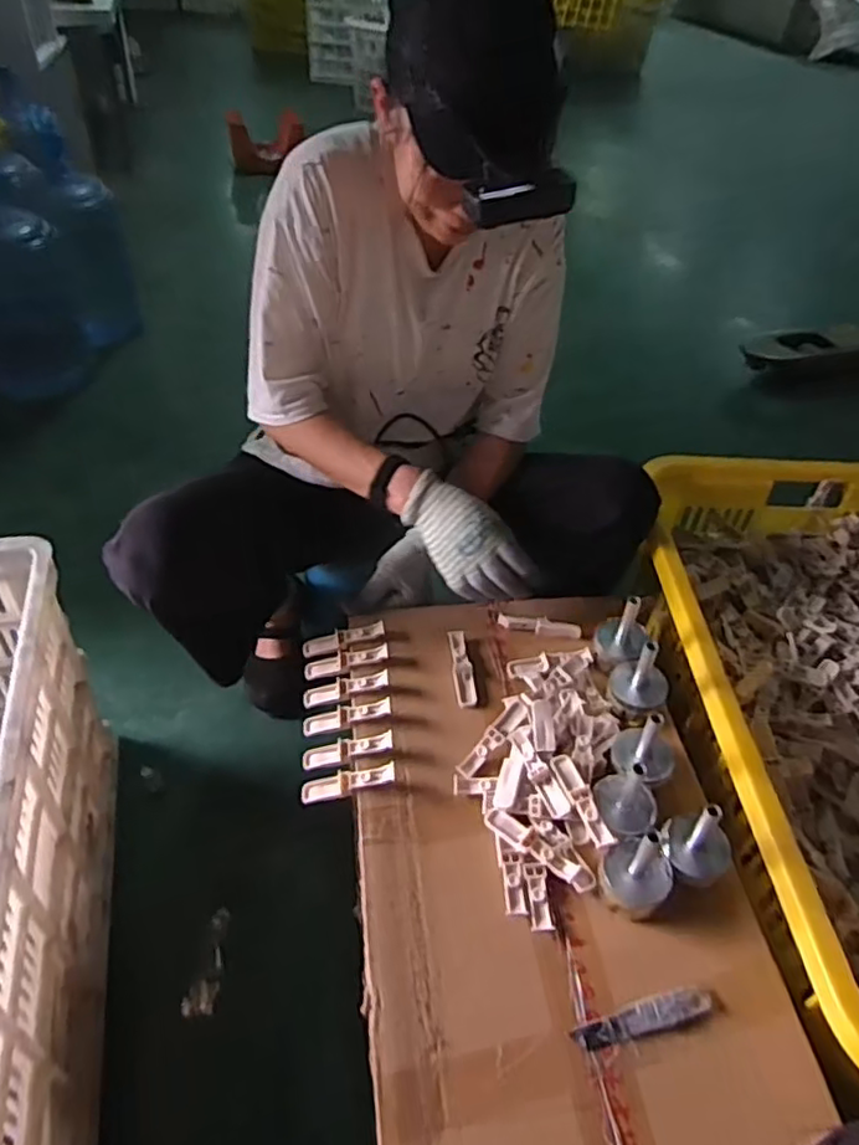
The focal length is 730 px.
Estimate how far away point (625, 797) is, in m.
0.667
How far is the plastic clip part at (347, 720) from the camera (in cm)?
81.0
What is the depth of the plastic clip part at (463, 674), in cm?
85.9
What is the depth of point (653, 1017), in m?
0.617
